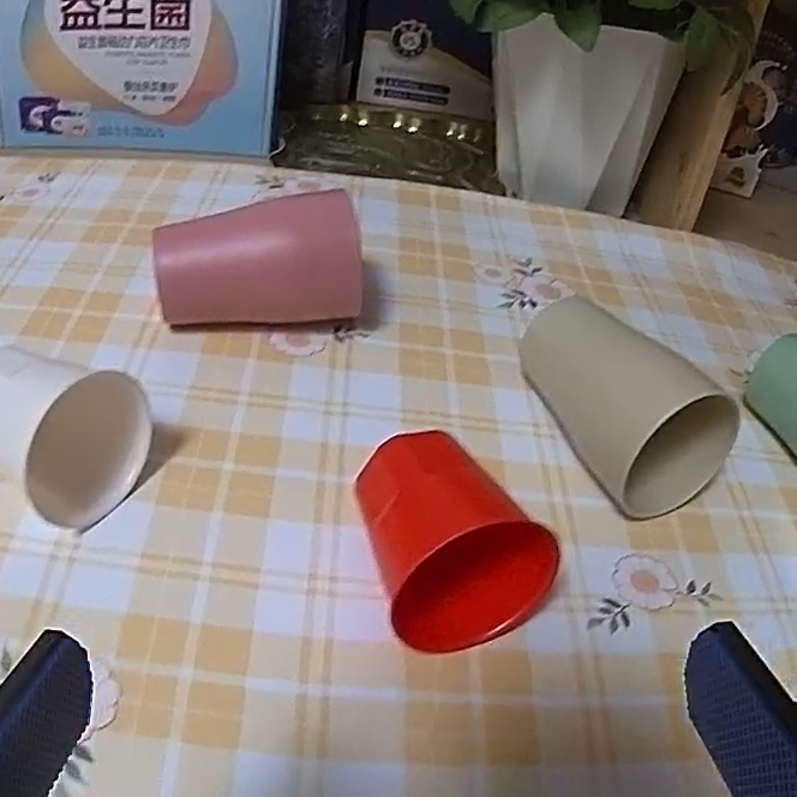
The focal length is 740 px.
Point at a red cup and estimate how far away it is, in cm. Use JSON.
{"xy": [465, 567], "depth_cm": 28.9}
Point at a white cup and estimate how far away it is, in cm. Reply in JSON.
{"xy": [59, 426], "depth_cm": 26.0}
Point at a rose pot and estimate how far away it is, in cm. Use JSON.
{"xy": [579, 118], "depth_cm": 53.8}
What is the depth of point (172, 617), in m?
0.263
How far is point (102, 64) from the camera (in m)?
0.571
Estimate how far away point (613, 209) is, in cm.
61.5
